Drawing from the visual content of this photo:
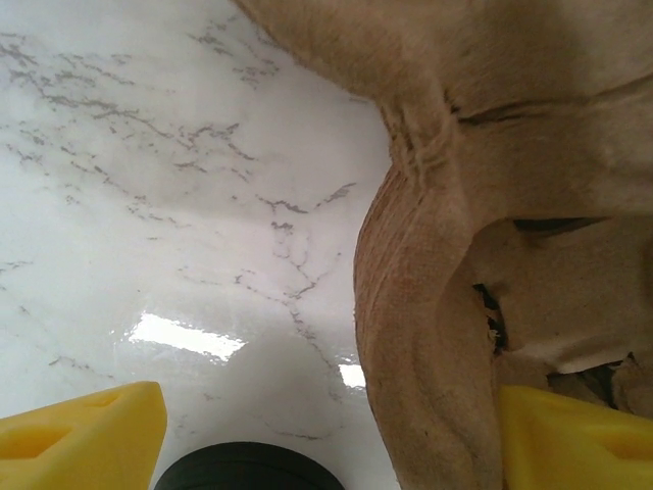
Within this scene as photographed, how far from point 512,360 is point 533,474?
31mm

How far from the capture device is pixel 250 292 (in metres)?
0.138

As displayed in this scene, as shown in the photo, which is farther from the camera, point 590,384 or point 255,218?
point 255,218

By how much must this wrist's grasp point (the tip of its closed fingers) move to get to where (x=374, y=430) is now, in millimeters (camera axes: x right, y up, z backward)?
(18, -35, -64)

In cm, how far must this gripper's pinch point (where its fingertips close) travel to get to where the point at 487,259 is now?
5.0

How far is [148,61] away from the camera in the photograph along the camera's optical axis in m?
0.115

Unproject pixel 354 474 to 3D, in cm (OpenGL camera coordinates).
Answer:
(1.2, -9.3, -16.4)

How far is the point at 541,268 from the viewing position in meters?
0.095

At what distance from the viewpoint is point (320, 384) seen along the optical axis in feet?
0.492

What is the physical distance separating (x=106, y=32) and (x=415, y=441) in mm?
131

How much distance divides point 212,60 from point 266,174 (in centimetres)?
3.5

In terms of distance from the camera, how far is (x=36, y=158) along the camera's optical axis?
0.412 ft

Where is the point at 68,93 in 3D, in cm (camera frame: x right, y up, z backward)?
(-7.7, 4.6, -11.9)

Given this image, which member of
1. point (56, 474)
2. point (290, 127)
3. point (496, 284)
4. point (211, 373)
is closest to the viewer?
point (56, 474)

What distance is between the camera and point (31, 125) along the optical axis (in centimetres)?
12.2

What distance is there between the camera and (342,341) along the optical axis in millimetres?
144

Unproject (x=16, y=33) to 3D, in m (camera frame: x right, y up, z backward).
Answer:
(-0.088, 0.061, -0.114)

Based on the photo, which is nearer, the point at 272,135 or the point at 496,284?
the point at 496,284

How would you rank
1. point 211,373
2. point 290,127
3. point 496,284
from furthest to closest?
point 211,373, point 290,127, point 496,284

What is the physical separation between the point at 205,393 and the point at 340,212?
0.287 feet

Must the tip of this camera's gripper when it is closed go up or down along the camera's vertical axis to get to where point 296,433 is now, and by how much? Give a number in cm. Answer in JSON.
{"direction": "down", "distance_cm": 3.7}

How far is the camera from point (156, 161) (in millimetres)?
125

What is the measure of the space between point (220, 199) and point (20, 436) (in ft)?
0.257

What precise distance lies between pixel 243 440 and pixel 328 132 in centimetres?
12.3

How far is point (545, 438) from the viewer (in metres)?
0.072

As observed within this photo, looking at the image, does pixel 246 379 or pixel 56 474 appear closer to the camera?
pixel 56 474

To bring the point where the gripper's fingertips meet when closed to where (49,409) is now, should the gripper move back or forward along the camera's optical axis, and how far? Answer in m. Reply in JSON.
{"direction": "back", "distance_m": 0.017}
